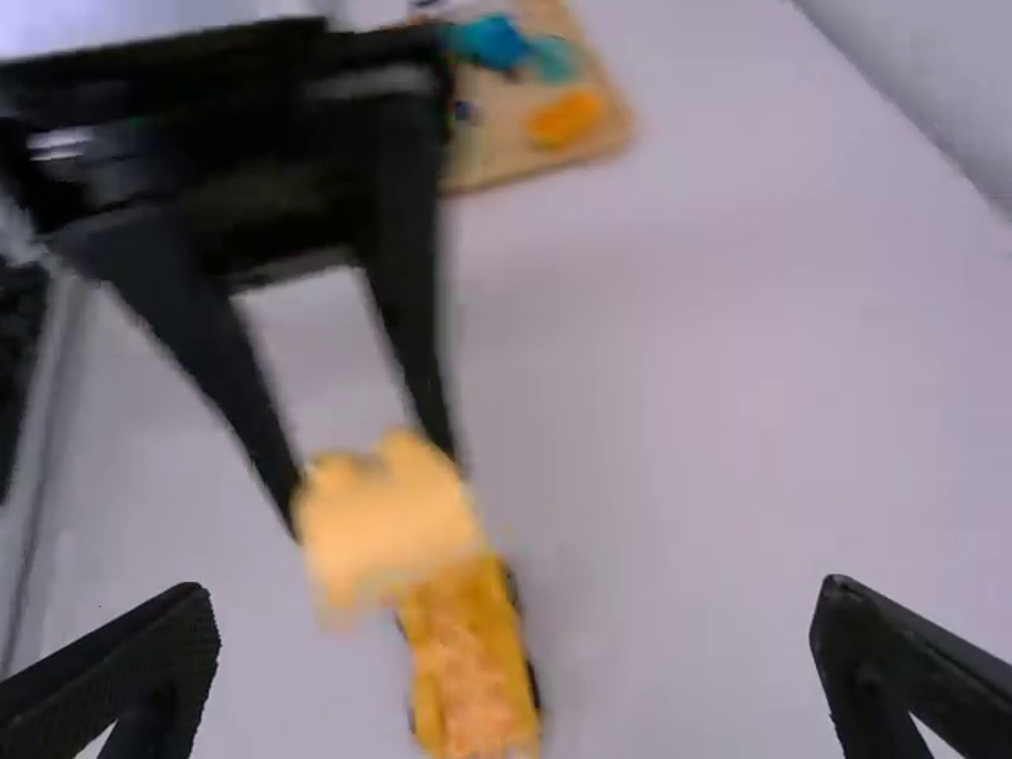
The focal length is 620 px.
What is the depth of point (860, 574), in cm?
31.7
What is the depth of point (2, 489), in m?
0.390
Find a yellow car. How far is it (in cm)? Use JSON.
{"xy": [476, 702], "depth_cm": 27.6}
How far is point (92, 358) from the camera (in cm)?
46.2
